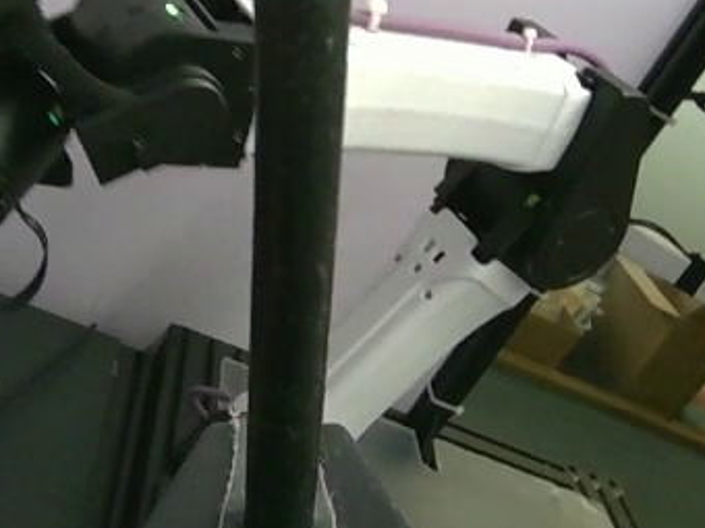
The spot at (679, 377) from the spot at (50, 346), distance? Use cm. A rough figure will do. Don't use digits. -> Two hundred ninety-four centimetres.
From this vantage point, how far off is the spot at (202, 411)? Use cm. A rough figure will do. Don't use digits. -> Seventy-five centimetres.
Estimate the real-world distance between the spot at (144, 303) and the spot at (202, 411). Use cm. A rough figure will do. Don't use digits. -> Fourteen centimetres.
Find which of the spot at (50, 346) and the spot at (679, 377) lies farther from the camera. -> The spot at (679, 377).
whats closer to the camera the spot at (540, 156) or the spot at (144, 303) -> The spot at (540, 156).
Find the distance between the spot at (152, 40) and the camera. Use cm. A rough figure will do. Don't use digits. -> Twenty-eight centimetres.
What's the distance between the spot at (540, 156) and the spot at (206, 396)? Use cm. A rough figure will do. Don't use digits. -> Forty-six centimetres.
